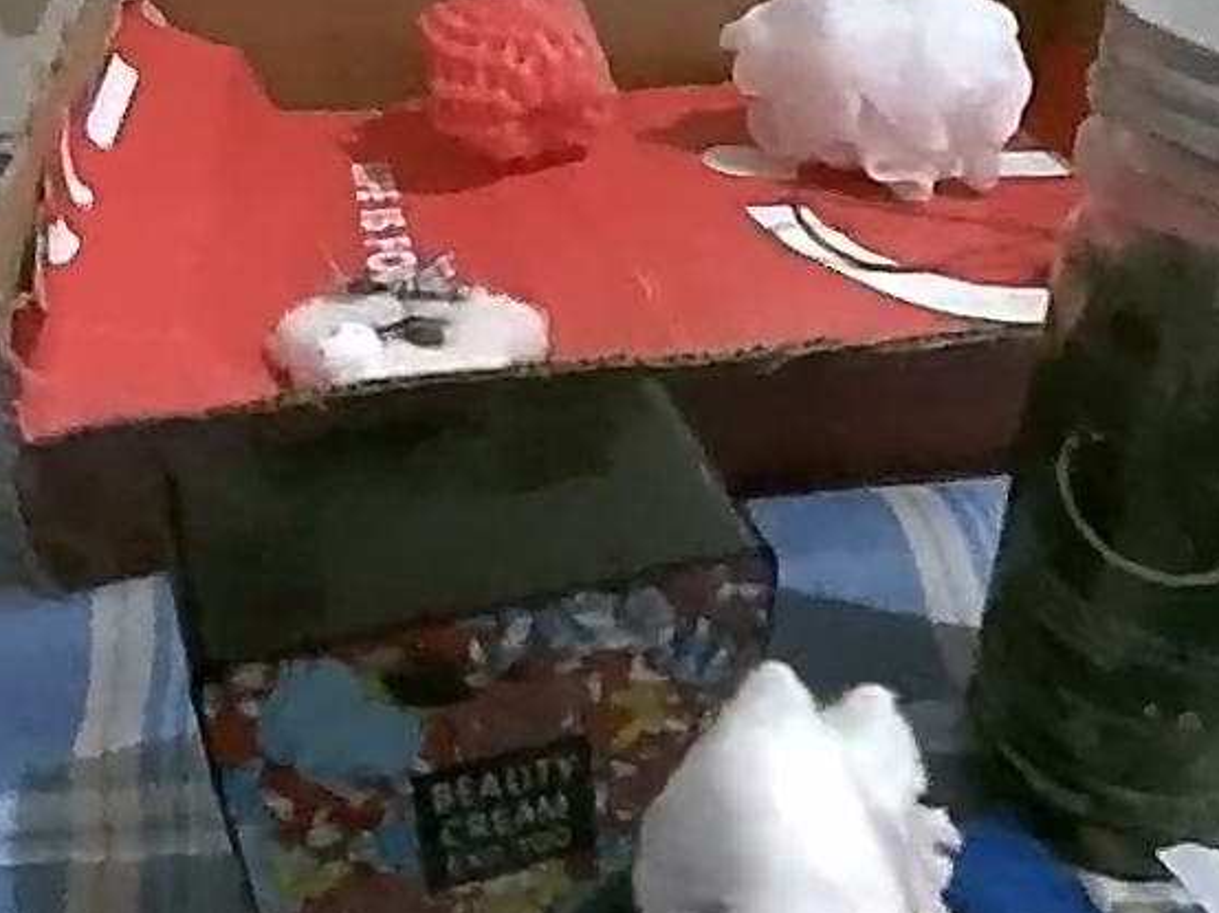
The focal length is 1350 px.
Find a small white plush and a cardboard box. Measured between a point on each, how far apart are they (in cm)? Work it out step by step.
Small white plush: at (887, 73), depth ≈ 38.0 cm
Cardboard box: at (471, 619), depth ≈ 14.1 cm
Difference across the image ≈ 17.4 cm
Depth difference = 38.0 - 14.1 = 23.9 cm
Distance = sqrt(difference across the image^2 + depth difference^2) = sqrt(17.4^2 + 23.9^2) = 29.6 cm
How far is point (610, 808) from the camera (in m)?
0.170
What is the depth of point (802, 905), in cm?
10.8
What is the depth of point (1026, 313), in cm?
35.1
